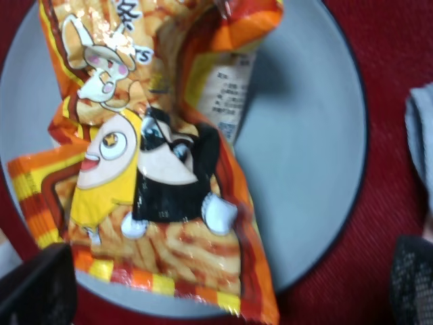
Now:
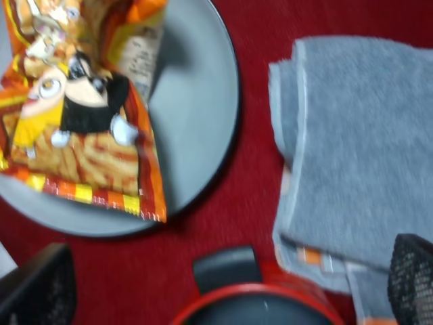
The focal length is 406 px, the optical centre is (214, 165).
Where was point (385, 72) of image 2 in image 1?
out of view
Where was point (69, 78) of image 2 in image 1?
[143, 145]
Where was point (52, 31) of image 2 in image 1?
[110, 64]
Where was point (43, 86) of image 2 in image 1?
[104, 142]
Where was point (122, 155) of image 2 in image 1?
[218, 247]
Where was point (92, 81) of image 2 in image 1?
[174, 148]
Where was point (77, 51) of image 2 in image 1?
[152, 108]
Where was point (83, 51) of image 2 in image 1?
[160, 107]
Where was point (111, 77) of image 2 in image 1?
[196, 135]
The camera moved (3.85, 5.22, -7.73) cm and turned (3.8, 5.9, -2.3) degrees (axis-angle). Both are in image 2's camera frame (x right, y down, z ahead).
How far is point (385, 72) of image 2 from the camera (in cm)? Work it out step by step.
In image 1: out of view, so can't triangulate
Depth ≈ 27.8 cm
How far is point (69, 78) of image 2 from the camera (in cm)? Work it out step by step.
In image 1: (143, 145)
Lens distortion: small
Without the rotation = (143, 145) rotated by (-3.8, -5.9, 2.3) degrees = (99, 168)
Parallax in y = 168 - 78 = 90 px
Pixels from centre = 168 - 165 = 3 px
Depth = (focal length × move down - pixels from centre × move ahead) / parallax = (406 × 5.22 - 3 × (-7.73)) / 90 = (2119.32 - (-23.19)) / 90 = 2142.51 / 90 = 23.8 cm
